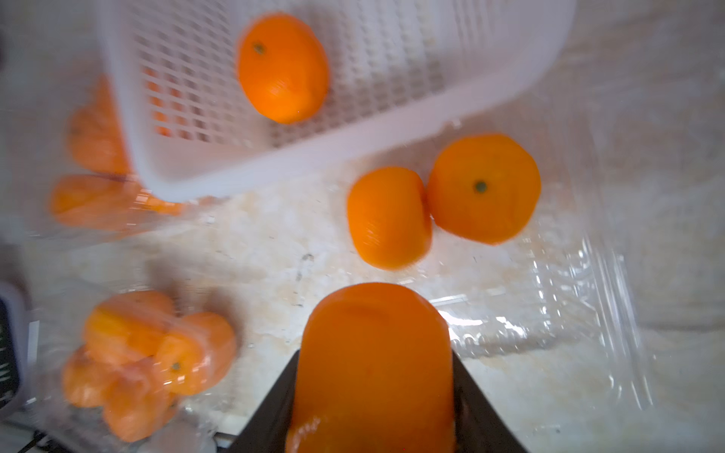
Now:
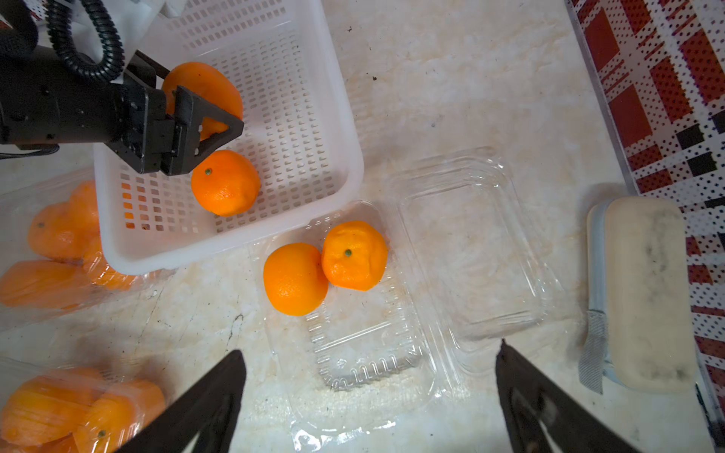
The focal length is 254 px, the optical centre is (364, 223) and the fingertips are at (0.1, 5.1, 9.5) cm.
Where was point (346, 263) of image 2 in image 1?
[476, 202]
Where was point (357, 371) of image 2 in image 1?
[461, 342]
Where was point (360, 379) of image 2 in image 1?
[463, 351]
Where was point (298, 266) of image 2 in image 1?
[397, 202]
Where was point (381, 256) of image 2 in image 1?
[532, 194]
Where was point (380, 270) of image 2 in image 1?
[526, 215]
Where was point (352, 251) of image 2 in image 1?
[487, 183]
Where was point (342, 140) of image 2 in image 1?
out of view
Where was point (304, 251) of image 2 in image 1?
[405, 180]
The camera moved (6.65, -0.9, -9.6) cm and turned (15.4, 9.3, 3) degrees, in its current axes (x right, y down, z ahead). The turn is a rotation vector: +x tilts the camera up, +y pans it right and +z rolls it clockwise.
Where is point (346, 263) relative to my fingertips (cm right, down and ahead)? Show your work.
Match in image 1: (476, 202)
Lens distortion: small
Corrected for the turn = (476, 202) rotated by (-15.4, -9.3, -3) degrees = (431, 266)
Parallax in x = 431 - 346 = 85 px
Pixels from centre = 431 - 364 = 67 px
Depth = (focal length * move right - pixels from centre * move ahead) / parallax = (254 * 6.65 - 67 * (-9.6)) / 85 = (1689.1 - (-643.2)) / 85 = 2332.3 / 85 = 27.4 cm
Right of the camera ~ -1.9 cm
Down from the camera ~ 4.0 cm
Offset = (right, down, depth) - fingertips = (-1.9, 4.0, 27.4) - (0.1, 5.1, 9.5) = (-2.0, -1.1, 17.9) cm
Between the fingers? no
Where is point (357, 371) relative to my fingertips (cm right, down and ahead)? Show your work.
Match in image 1: (461, 342)
Lens distortion: small
Corrected for the turn = (461, 342) rotated by (-15.4, -9.3, -3) degrees = (437, 424)
Parallax in x = 437 - 357 = 80 px
Pixels from centre = 437 - 364 = 73 px
Depth = (focal length * move right - pixels from centre * move ahead) / parallax = (254 * 6.65 - 73 * (-9.6)) / 80 = (1689.1 - (-700.8)) / 80 = 2389.9 / 80 = 29.9 cm
Right of the camera ~ -0.8 cm
Down from the camera ~ 16.3 cm
Offset = (right, down, depth) - fingertips = (-0.8, 16.3, 29.9) - (0.1, 5.1, 9.5) = (-0.9, 11.2, 20.4) cm
Between the fingers? no
